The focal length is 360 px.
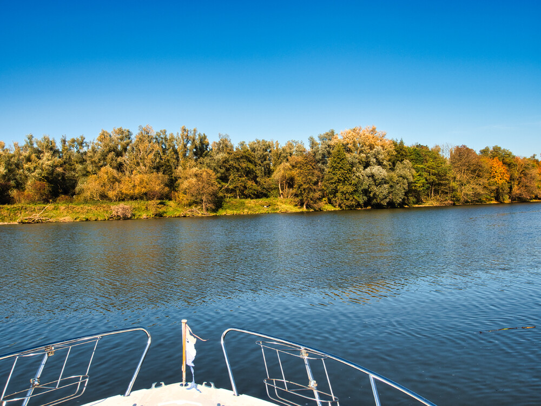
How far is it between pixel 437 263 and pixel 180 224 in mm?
45121

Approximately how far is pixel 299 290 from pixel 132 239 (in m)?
29.7

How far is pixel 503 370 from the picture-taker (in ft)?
34.1

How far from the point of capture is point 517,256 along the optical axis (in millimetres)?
26469

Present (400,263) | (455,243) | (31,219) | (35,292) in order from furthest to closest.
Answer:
(31,219) → (455,243) → (400,263) → (35,292)

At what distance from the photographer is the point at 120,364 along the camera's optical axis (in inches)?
450

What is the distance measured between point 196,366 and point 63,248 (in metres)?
32.4

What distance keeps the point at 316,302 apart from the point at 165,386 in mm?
10846

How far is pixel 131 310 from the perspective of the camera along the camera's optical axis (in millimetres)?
17125

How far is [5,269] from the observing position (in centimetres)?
2745

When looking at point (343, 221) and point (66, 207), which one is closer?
point (343, 221)

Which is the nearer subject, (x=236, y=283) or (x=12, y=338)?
(x=12, y=338)

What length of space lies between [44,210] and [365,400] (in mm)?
82024

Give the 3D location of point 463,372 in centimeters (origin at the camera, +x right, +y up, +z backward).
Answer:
(545, -476, -1027)

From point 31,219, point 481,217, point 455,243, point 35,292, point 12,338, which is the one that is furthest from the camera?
point 31,219

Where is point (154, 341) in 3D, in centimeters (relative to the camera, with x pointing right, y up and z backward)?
(-416, -498, -1312)

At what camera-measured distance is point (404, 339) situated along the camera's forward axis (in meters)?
12.7

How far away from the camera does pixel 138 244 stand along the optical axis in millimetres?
39094

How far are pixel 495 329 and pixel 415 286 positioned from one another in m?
6.51

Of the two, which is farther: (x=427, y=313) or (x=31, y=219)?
(x=31, y=219)

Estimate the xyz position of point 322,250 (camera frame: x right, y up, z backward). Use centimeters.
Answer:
(457, -419, -3194)

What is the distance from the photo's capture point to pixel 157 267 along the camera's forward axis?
27.1m

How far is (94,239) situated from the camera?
4394cm
